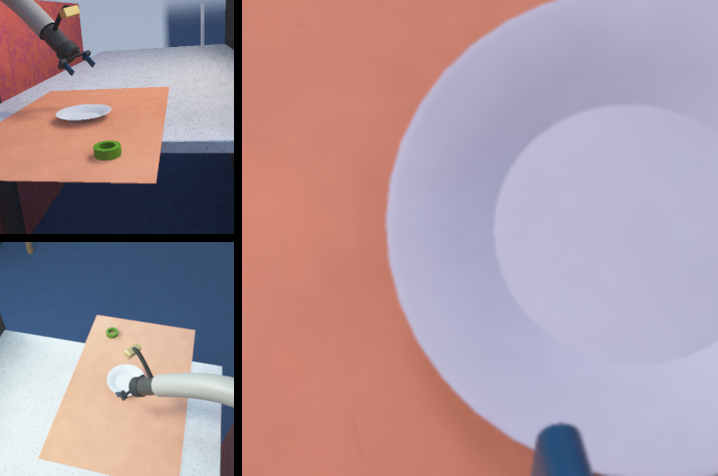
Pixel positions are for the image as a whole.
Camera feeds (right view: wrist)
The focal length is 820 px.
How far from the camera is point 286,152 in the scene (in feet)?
0.89

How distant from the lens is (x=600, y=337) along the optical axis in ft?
0.83

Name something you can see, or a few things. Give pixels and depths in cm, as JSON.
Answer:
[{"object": "plate", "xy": [652, 232], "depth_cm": 26.2}]

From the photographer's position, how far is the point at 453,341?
0.790ft

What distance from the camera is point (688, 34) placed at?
26.7 cm

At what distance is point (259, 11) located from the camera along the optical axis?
11.15 inches
